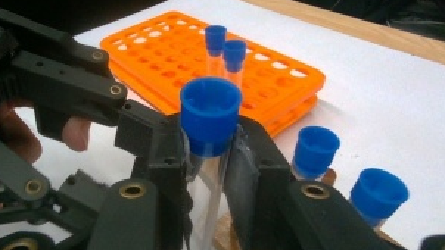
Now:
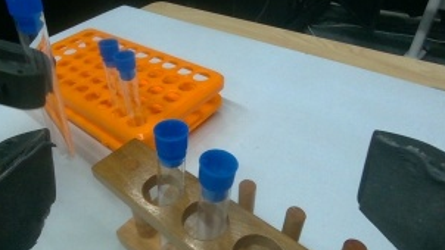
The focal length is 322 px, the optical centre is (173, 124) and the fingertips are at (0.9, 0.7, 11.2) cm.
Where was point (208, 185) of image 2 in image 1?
[368, 210]
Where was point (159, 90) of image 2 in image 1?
[252, 83]
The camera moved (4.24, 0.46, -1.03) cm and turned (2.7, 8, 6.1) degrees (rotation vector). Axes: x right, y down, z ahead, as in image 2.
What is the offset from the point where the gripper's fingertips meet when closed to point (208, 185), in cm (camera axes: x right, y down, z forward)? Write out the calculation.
In image 1: (368, 210)
Lens distortion: small
Corrected for the turn = (368, 210) rotated by (-2.7, -8, -6.1) degrees = (321, 202)
Shift in x = 321 - 208 = 113 px
Pixels from centre = 321 - 173 = 148 px
Depth = (focal length × move right - pixels from centre × move ahead) / shift = (322 × 4.24 - 148 × (-1.03)) / 113 = (1365.28 - (-152.44)) / 113 = 1517.72 / 113 = 13.4 cm
Right of the camera = (x - centre x) × depth / focal length = (208 - 173) × 13.4 / 322 = 1.5 cm
Down from the camera = (y - centre y) × depth / focal length = (185 - 124) × 13.4 / 322 = 2.5 cm
Offset = (right, down, depth) - fingertips = (1.5, 2.5, 13.4) - (0.9, 0.7, 11.2) = (0.6, 1.8, 2.2) cm
Between the fingers? no
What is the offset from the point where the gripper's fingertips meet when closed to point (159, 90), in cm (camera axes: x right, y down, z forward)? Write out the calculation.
In image 1: (252, 83)
Lens distortion: small
Corrected for the turn = (252, 83) rotated by (-2.7, -8, -6.1) degrees = (202, 94)
Shift in x = 202 - 159 = 43 px
Pixels from centre = 202 - 173 = 29 px
Depth = (focal length × move right - pixels from centre × move ahead) / shift = (322 × 4.24 - 29 × (-1.03)) / 43 = (1365.28 - (-29.87)) / 43 = 1395.15 / 43 = 32.4 cm
Right of the camera = (x - centre x) × depth / focal length = (159 - 173) × 32.4 / 322 = -1.4 cm
Down from the camera = (y - centre y) × depth / focal length = (90 - 124) × 32.4 / 322 = -3.4 cm
Offset = (right, down, depth) - fingertips = (-1.4, -3.4, 32.4) - (0.9, 0.7, 11.2) = (-2.3, -4.1, 21.2) cm
Between the fingers? no
